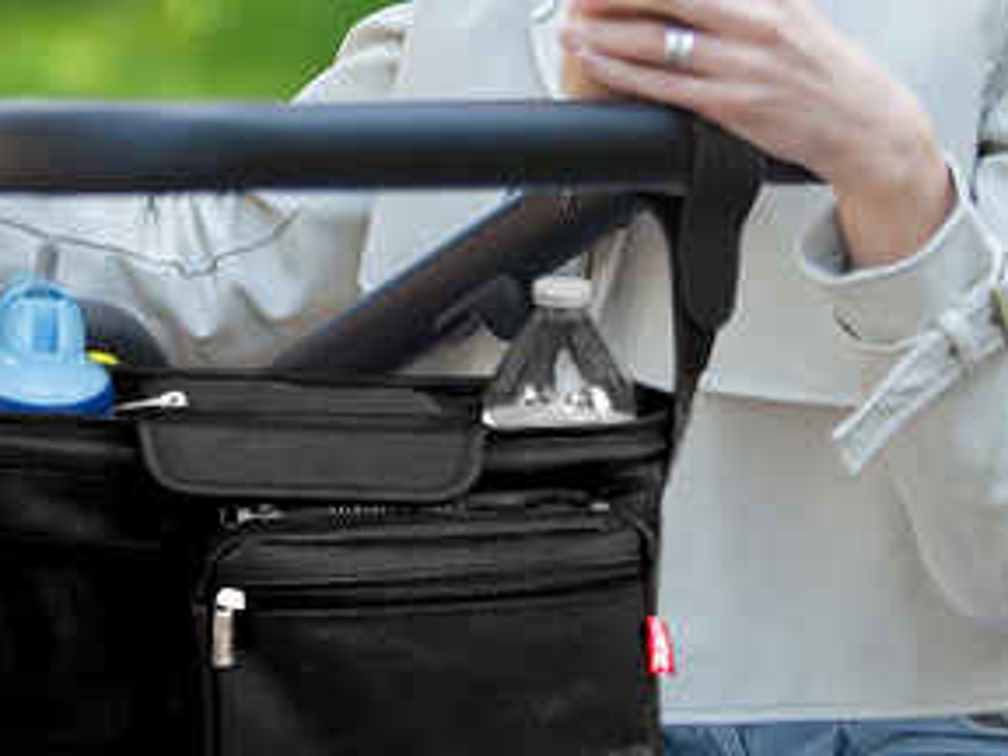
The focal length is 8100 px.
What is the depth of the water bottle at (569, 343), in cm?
354.3
